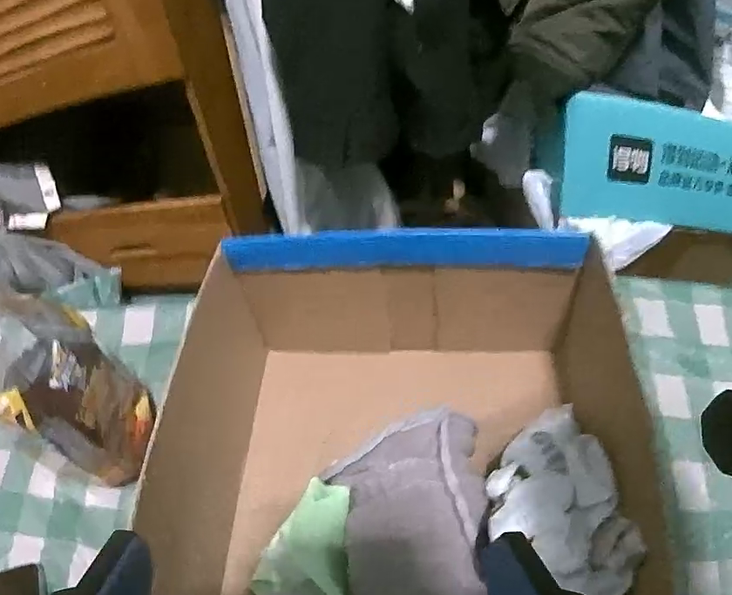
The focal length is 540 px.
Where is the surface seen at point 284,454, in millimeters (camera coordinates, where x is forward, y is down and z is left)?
(336, 102, 53)

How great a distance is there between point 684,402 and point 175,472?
0.339m

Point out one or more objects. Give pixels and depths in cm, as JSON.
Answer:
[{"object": "cardboard box", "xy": [407, 321], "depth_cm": 35.7}, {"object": "grey cloth", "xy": [424, 574], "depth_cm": 22.7}]

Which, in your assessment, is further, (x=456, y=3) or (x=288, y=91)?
(x=288, y=91)

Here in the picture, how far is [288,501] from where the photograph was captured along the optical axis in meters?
0.313

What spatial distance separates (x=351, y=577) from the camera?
0.237m

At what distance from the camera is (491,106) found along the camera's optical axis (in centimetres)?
61.2

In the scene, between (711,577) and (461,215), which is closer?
(711,577)

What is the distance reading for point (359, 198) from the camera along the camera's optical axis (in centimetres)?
83.2

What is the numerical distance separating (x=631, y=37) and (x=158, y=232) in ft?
2.401

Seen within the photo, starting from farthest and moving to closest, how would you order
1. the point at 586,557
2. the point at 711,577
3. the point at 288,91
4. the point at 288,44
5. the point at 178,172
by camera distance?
the point at 178,172 → the point at 288,91 → the point at 288,44 → the point at 711,577 → the point at 586,557

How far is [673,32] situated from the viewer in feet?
1.534

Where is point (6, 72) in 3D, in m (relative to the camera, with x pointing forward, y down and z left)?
(0.596, -0.354, 0.496)

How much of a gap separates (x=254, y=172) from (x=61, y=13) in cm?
38.8

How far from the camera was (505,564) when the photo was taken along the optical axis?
97mm

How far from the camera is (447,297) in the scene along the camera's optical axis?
334 millimetres

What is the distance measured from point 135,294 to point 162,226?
18.2 cm

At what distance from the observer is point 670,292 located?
1.274 feet
